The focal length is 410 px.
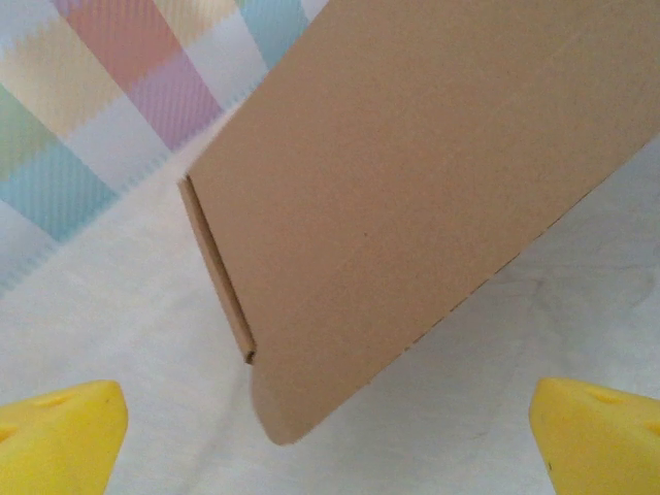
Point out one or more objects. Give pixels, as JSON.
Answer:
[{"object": "box", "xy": [413, 186]}]

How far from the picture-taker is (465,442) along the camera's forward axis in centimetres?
20.6

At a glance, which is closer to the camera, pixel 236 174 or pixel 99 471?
pixel 99 471

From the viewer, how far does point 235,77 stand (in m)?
0.533

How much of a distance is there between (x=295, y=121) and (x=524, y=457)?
19.8 centimetres

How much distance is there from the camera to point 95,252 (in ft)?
1.404

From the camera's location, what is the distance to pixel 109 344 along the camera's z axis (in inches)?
13.28

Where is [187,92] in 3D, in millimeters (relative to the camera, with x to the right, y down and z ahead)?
(-171, -195, 503)

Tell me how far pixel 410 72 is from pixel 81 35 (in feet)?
1.343

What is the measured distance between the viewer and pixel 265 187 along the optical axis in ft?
0.668

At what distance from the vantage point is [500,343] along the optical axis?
229 millimetres

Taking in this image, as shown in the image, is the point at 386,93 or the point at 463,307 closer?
the point at 386,93

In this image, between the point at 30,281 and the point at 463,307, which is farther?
the point at 30,281

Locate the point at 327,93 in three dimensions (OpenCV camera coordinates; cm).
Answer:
(0.2, -7.3, 19.1)

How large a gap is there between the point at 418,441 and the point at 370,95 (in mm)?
175

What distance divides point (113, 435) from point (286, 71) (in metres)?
0.192

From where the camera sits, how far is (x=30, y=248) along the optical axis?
0.468 metres

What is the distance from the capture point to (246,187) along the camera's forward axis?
21.5 centimetres
